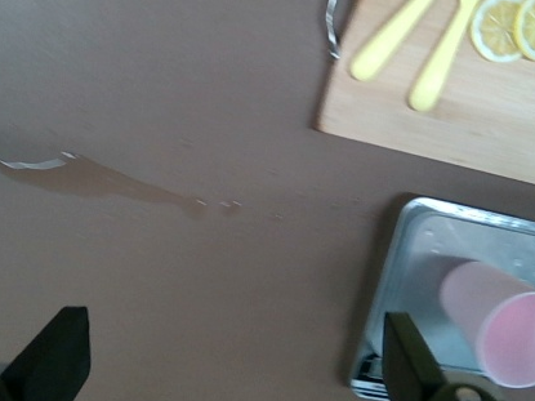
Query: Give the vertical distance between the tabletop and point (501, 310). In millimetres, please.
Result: Its height is 117mm.
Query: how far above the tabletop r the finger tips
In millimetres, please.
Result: The tips are 279mm up.
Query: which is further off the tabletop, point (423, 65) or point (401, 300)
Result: Point (401, 300) is higher.
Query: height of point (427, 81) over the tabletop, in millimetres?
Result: Its height is 19mm.
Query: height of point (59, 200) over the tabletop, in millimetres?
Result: It's 0mm up.
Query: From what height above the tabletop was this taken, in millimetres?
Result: The camera is at 428mm.
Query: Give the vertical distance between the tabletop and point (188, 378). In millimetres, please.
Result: Its height is 0mm.
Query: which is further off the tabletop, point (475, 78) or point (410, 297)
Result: Point (410, 297) is higher.
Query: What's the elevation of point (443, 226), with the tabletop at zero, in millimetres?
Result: Its height is 39mm.
